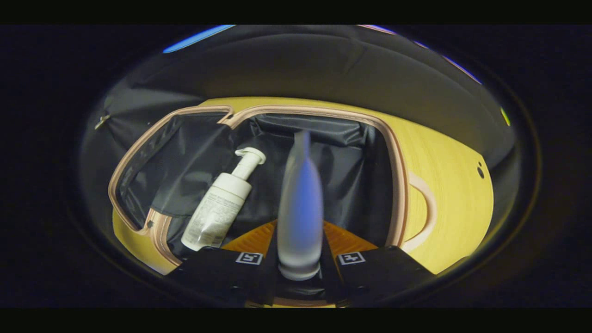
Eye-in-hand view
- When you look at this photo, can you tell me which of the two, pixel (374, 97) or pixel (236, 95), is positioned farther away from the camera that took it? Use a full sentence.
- Of the pair pixel (374, 97) and pixel (236, 95), the one farther out is pixel (236, 95).
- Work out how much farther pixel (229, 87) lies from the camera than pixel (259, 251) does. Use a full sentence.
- Along the depth axis, pixel (229, 87) lies beyond pixel (259, 251) by 240 millimeters.
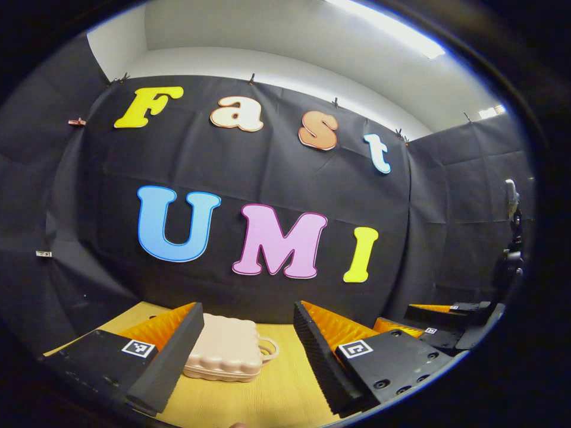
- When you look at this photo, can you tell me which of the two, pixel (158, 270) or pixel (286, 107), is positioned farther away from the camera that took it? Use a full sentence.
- Of the pair pixel (158, 270) and pixel (286, 107), the one farther out is pixel (286, 107).
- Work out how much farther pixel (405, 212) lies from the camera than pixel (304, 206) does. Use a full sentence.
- Along the depth axis, pixel (405, 212) lies beyond pixel (304, 206) by 206 millimeters.
